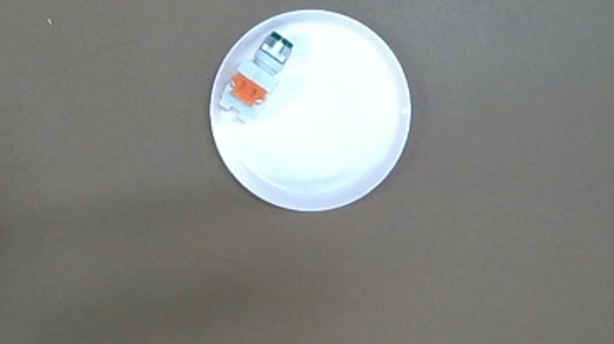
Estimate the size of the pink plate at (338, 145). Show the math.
Real size ~ 18.5 cm
Edges: (309, 10), (309, 211)
Size in pixels = 211 - 10 = 201 px
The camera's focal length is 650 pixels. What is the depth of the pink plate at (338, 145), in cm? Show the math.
Distance = focal length * real size / size in pixels = 650 * 18.5 / 201 = 59.8 cm
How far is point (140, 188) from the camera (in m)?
0.620
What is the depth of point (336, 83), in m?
0.600
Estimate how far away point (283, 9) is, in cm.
59.5
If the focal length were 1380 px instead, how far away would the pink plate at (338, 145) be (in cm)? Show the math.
Distance = focal length * real size / size in pixels = 1380 * 18.5 / 201 = 127.0 cm
